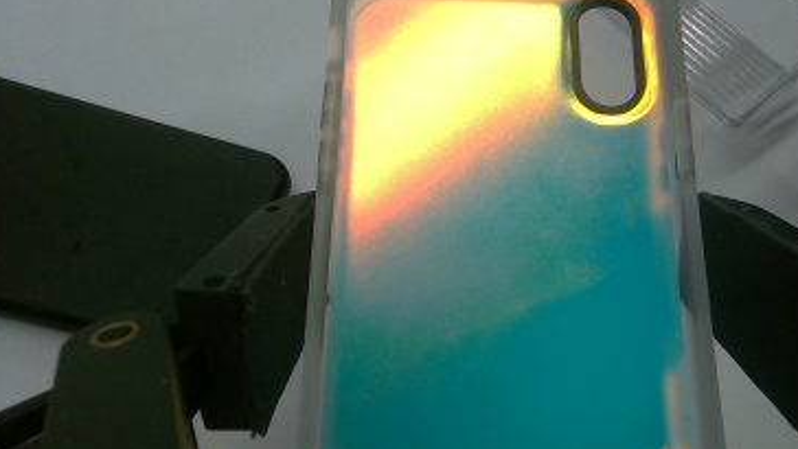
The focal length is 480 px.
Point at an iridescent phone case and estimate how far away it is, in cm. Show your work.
Position in the image: (505, 248)
Edge pixels: (316, 214), (698, 214)
Size in pixels = 698 - 316 = 382 px
Actual size ≈ 6.6 cm
Distance = focal length · actual size / size in pixels = 480 · 6.6 / 382 = 8.3 cm
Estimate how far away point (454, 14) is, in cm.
9.1
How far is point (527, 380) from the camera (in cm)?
7.6
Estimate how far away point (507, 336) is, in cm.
7.7
